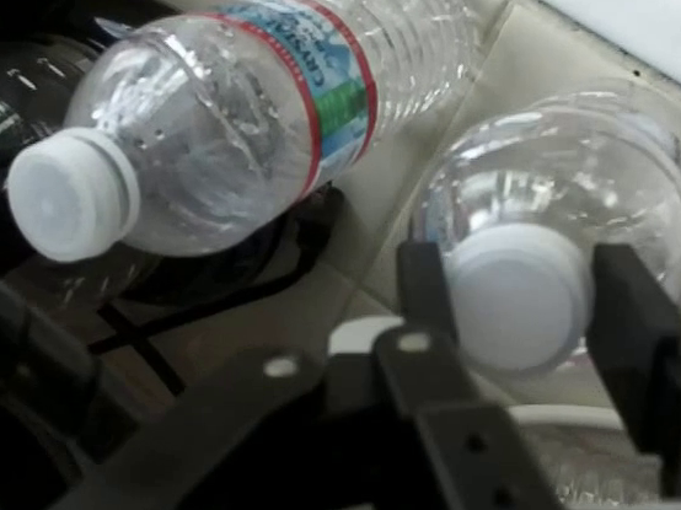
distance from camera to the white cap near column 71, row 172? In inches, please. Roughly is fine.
8
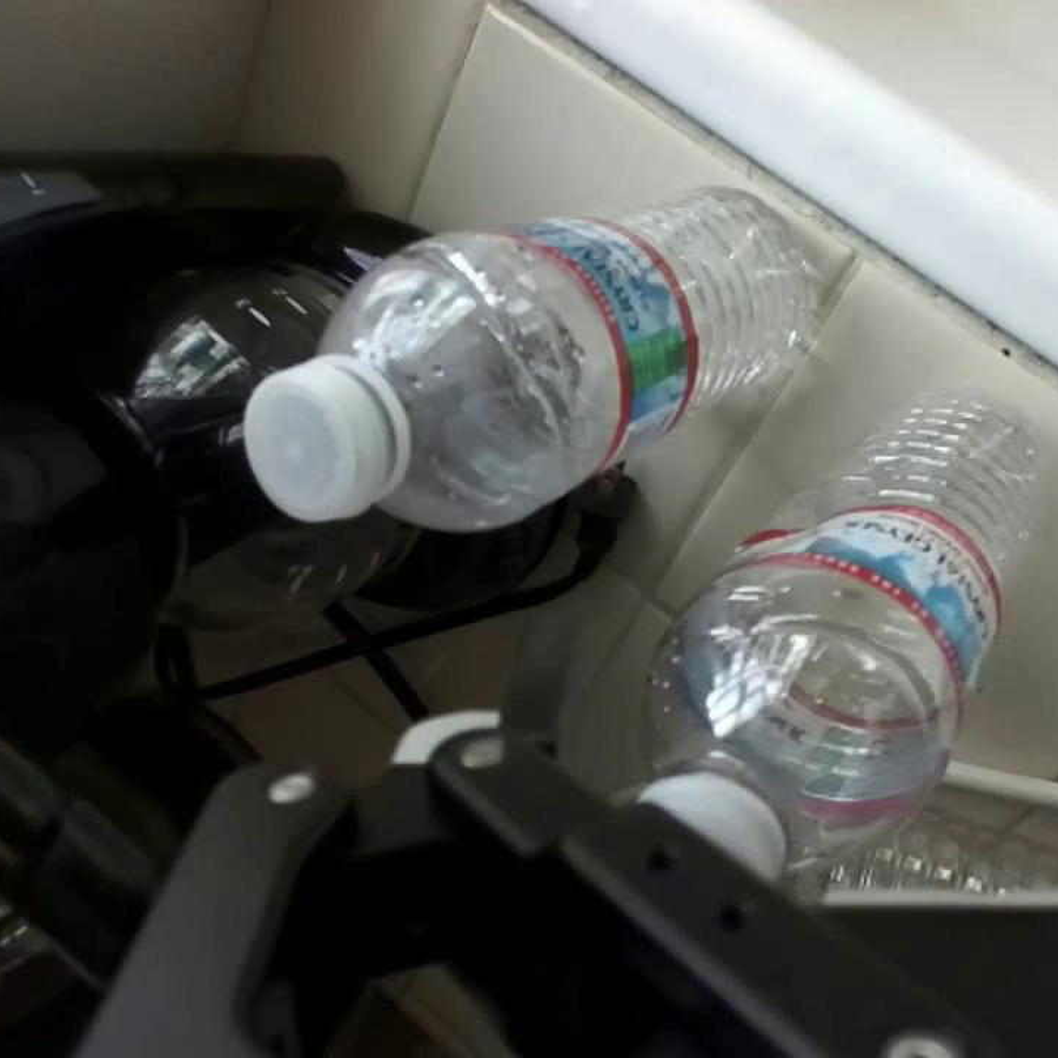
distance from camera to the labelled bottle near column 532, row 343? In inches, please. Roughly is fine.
9
